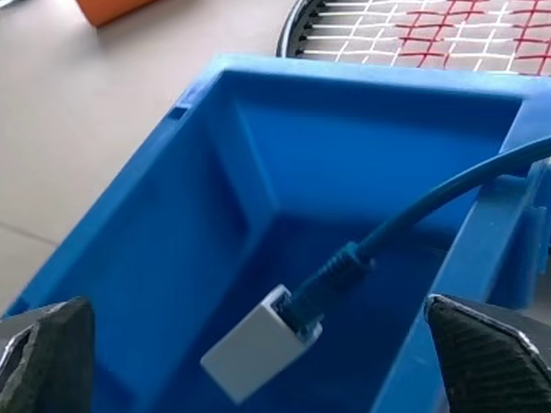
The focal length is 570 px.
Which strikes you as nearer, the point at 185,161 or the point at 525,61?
the point at 185,161

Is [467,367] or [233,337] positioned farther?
[233,337]

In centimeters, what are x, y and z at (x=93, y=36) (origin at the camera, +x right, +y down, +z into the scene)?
(-15.9, -14.8, 49.3)

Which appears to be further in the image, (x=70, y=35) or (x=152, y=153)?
(x=70, y=35)

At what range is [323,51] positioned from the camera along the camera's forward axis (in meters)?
0.342

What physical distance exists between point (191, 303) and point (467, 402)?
150 mm

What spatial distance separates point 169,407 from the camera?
21.0 centimetres

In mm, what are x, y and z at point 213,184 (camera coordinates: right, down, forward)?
(-25, -9, 228)

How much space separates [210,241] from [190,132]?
46mm

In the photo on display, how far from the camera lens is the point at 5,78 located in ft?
1.609

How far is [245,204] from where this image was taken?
0.811ft

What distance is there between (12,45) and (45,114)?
0.529 feet

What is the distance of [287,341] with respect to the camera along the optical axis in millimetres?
182

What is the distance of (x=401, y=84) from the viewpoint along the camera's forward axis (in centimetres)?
19.1

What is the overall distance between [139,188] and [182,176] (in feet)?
0.072

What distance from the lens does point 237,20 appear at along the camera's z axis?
438 mm

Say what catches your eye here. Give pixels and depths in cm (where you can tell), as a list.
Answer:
- blue cable (460, 191)
- white coupler (256, 347): 18.9 cm
- bin (159, 256)

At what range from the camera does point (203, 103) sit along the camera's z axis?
8.49 inches
